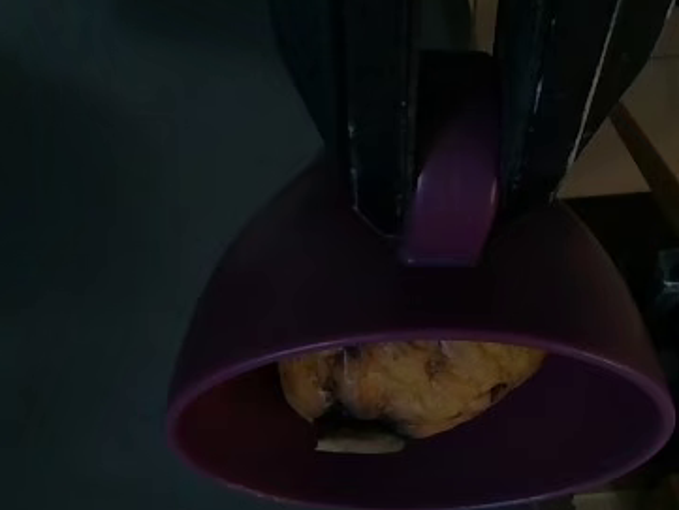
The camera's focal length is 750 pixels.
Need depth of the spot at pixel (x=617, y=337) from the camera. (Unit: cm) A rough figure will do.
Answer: 10
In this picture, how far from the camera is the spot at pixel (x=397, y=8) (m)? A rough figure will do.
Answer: 0.07
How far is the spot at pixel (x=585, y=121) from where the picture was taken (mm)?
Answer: 77
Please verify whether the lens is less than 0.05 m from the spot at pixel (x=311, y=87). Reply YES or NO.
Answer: NO
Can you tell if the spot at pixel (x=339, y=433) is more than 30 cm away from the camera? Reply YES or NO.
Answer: NO
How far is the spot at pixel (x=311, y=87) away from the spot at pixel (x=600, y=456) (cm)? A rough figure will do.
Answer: 11
